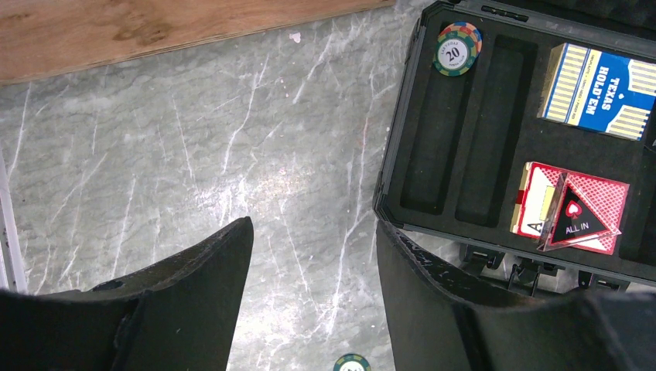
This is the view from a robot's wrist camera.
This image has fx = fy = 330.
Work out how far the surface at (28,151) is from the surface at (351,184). Roughly 34.2 centimetres.
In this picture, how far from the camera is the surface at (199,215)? Roughly 35.0 centimetres.
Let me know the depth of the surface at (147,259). Roughly 35.0 centimetres.
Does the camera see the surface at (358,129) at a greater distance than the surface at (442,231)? Yes.
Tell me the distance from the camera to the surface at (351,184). Roughly 35.3 centimetres.
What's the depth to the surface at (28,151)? Roughly 34.7 centimetres.
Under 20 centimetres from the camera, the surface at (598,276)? No.
